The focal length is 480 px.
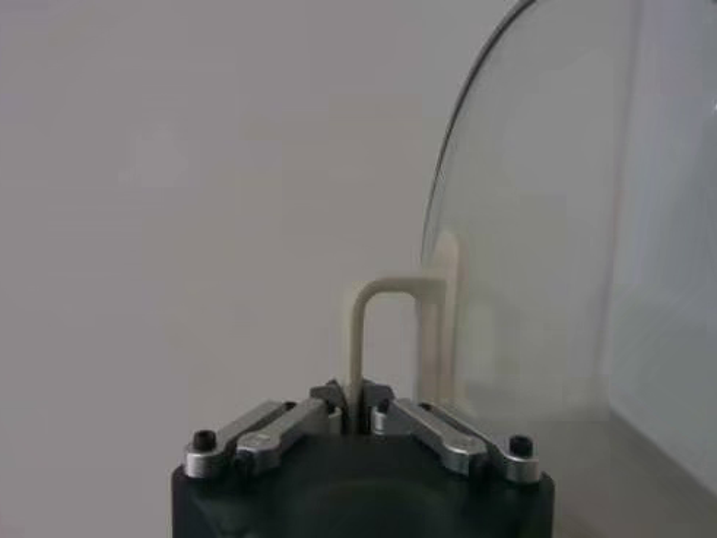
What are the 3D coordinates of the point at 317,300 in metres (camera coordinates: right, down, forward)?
(-0.054, 0.041, 0.626)

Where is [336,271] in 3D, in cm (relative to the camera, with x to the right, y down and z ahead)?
(-3.0, 0.3, 62.3)

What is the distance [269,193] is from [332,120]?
121 mm

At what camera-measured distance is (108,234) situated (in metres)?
0.615

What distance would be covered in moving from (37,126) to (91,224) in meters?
0.138

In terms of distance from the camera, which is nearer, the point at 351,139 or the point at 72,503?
the point at 351,139

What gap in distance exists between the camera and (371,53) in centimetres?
58.7

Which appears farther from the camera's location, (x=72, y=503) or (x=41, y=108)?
(x=72, y=503)

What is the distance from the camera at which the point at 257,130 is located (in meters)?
0.601

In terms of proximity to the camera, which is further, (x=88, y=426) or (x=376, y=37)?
(x=88, y=426)

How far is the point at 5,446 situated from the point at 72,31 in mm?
571

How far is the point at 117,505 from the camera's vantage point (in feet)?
2.174

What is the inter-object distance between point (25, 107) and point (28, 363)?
33.9 centimetres

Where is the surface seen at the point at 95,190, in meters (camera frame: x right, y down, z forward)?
(-0.342, -0.101, 0.603)

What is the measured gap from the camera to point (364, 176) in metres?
0.608

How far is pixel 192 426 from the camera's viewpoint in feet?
2.138

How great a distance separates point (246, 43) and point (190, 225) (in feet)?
0.783

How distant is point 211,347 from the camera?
0.639m

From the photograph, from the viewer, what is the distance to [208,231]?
0.618 metres

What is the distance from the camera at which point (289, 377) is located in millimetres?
637

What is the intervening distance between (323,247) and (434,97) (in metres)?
0.231
